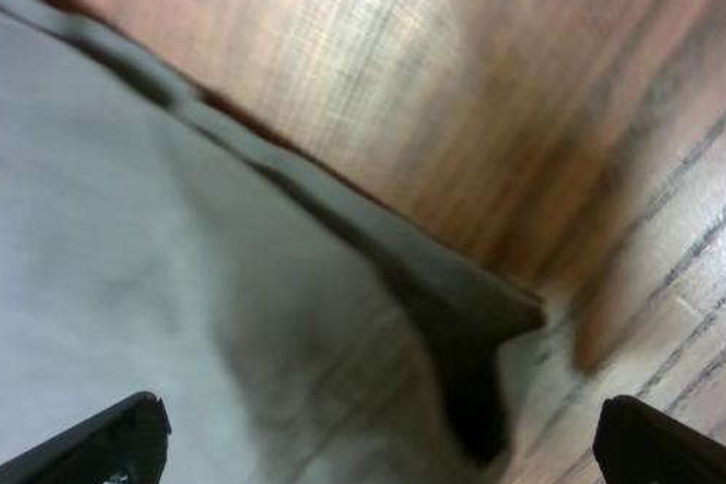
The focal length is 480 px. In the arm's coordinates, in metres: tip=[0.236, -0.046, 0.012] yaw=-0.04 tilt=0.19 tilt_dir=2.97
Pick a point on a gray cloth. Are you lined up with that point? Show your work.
Gray cloth: at (153, 257)
Spot straight below the gripper: (397, 358)
Error right in the picture ≈ -0.061 m
Error up in the picture ≈ 0.021 m
Picture right, in the arm's axes = (cos(yaw), sin(yaw)) = (cos(-0.04), sin(-0.04)) = (0.999, -0.040)
Picture up, in the arm's axes = (-sin(yaw), cos(yaw)) = (0.040, 0.999)
Move = error right × picture right + error up × picture up = -0.061 × (0.999, -0.040) + 0.021 × (0.040, 0.999) = (-0.060, 0.023) m
Target = tip + move = (0.236, -0.046) + (-0.060, 0.023) = (0.176, -0.023) m
Distance to move = √((-0.060)² + 0.023²) = 0.064 m
Lined up (within 0.02 m)? 0.064 ≥ 0.02, so no
